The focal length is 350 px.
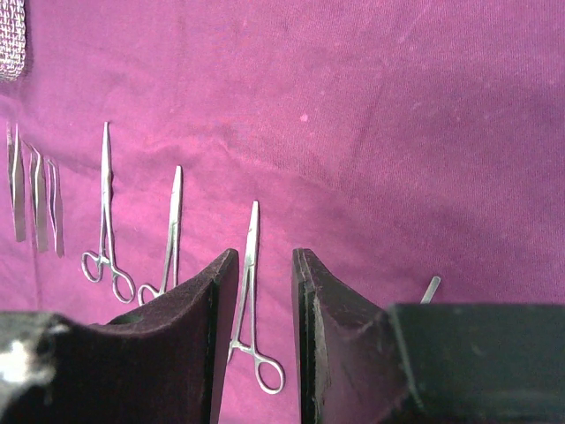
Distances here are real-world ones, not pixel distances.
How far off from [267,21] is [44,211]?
294mm

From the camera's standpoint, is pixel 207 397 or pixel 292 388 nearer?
pixel 207 397

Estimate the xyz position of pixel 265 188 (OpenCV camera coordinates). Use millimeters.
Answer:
(-11, -16, 212)

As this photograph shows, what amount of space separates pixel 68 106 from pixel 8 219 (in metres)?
0.193

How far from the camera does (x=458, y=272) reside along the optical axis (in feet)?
0.555

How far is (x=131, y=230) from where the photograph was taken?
285 mm

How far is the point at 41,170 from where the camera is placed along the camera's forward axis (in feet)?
1.075

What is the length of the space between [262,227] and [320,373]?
162 mm

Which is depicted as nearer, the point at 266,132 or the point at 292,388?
the point at 266,132

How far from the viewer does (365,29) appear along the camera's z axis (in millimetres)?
164

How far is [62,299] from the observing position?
37.1 centimetres

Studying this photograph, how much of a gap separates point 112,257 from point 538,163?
310 mm

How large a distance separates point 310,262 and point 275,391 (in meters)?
0.170

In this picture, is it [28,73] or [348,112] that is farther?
[28,73]

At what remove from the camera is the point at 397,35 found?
158 millimetres

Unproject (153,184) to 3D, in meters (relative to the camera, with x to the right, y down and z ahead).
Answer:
(-0.097, -0.023, 0.260)

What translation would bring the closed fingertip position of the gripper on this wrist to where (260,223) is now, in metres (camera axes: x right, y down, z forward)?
(-0.006, -0.011, 0.071)

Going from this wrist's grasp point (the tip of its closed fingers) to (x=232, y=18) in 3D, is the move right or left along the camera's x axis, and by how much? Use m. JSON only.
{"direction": "left", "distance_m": 0.021}

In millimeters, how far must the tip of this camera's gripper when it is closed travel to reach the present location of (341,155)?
71

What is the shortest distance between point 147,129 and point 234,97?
0.079m

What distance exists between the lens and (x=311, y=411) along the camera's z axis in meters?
0.083

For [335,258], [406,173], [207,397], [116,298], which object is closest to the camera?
[207,397]

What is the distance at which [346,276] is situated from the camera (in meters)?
0.200

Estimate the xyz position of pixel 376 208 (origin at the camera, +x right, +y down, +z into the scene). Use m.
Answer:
(0.049, -0.003, 0.182)

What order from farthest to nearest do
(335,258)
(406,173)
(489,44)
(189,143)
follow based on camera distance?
(189,143) > (335,258) > (406,173) > (489,44)

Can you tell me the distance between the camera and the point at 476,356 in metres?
0.031

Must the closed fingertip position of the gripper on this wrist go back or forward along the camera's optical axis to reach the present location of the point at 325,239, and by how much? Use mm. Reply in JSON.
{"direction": "forward", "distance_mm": 51}
